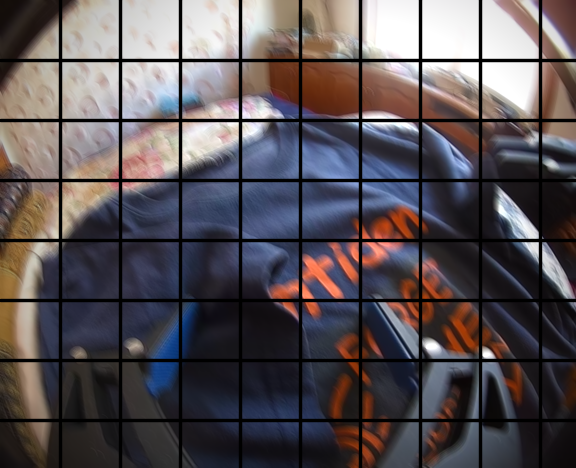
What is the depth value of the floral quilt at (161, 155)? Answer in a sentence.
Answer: I'd estimate 75.7 centimeters.
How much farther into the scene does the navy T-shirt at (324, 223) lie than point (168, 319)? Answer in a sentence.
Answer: It's 6.3 centimeters farther away.
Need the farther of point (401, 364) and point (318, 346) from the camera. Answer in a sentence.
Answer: My answer is point (318, 346).
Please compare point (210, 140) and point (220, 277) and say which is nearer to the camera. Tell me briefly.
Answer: Point (220, 277), I think.
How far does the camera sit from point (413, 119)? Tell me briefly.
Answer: 93.0 centimeters or so.
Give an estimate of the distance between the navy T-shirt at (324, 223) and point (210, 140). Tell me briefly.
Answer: Roughly 83.0 centimeters in a straight line.
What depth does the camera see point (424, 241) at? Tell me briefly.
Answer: 13.5 centimeters or so.
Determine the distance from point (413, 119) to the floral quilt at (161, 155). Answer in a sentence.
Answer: They're about 126.3 centimeters apart.
